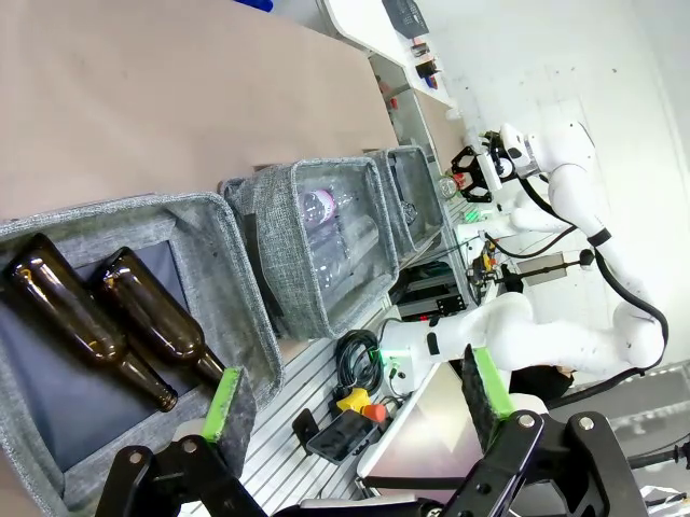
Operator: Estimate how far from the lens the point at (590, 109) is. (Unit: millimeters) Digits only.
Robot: 2696
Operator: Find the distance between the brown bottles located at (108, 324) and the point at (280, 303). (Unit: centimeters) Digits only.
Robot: 21.4
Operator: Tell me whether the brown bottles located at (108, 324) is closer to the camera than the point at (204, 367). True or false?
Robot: true
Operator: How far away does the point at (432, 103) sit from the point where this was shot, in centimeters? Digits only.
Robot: 198.7
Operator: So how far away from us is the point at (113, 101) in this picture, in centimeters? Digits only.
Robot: 35.6
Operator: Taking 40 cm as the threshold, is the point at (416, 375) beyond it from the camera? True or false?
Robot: true
